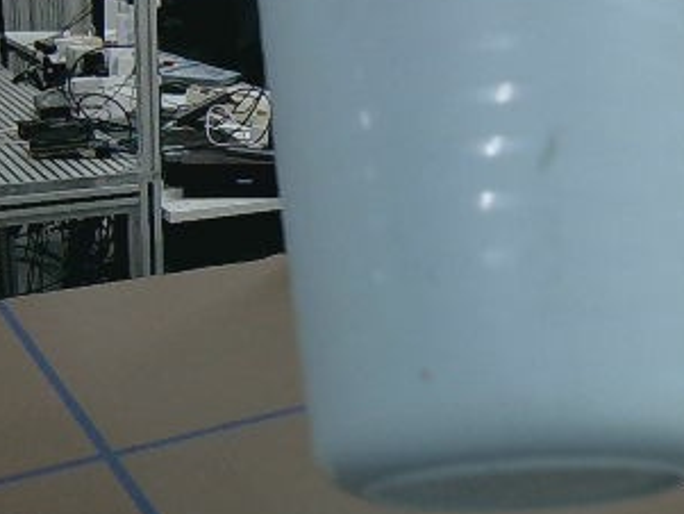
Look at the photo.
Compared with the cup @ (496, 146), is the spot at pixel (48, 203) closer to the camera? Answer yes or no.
no
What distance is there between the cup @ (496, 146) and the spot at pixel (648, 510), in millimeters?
753 mm
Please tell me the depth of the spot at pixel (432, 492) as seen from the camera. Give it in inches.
5.9 in
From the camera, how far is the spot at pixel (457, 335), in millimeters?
139 mm
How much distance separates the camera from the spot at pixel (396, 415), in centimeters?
14.2 cm
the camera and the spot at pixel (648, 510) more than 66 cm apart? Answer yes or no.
yes
